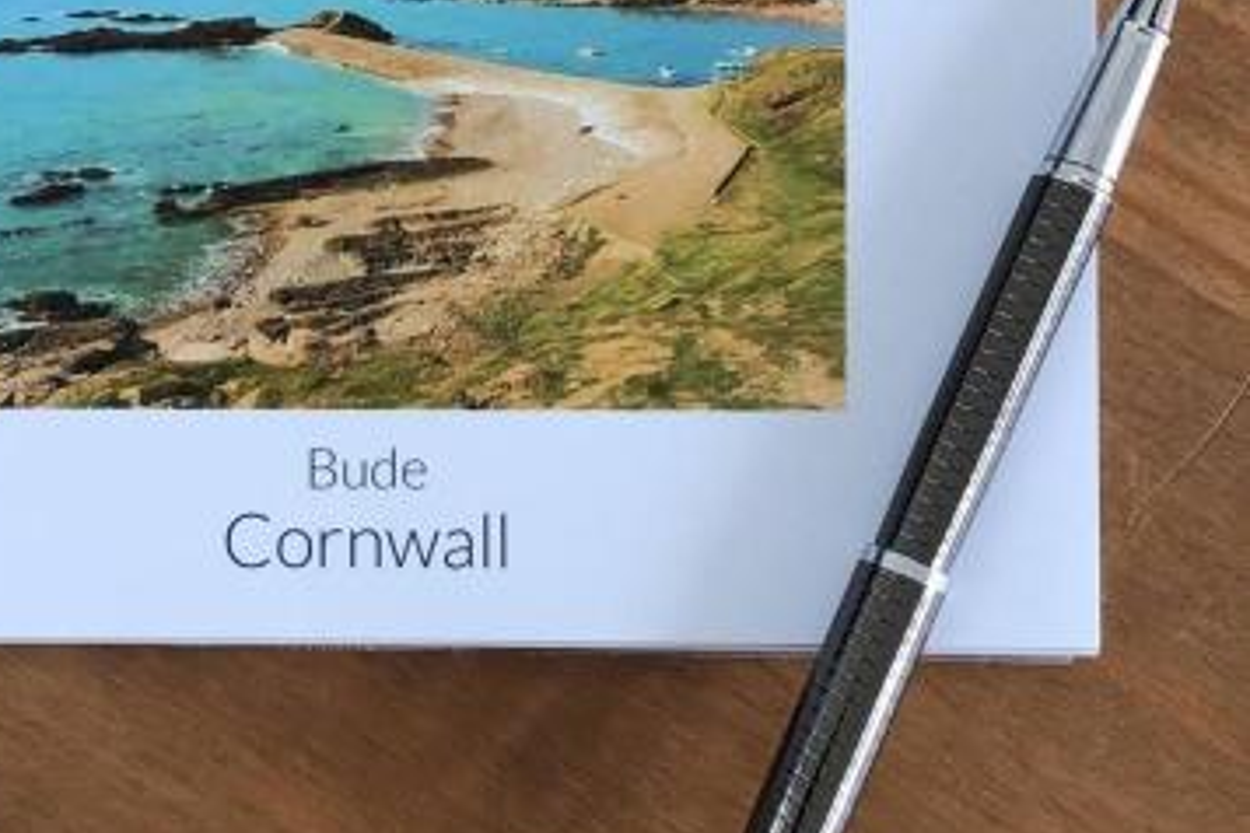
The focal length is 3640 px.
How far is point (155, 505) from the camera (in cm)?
36.2
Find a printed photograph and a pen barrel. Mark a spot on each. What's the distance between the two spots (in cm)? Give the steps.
Printed photograph: at (369, 92), depth ~ 36.1 cm
Pen barrel: at (992, 369), depth ~ 35.3 cm
Offset in the image plane ~ 6.6 cm
Depth offset = 36.1 - 35.3 = 0.8 cm
Straight-line distance = sqrt(offset in the image plane**2 + depth offset**2) = sqrt(6.6**2 + 0.8**2) = 6.6 cm
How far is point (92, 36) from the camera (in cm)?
36.1
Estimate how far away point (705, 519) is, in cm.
36.0
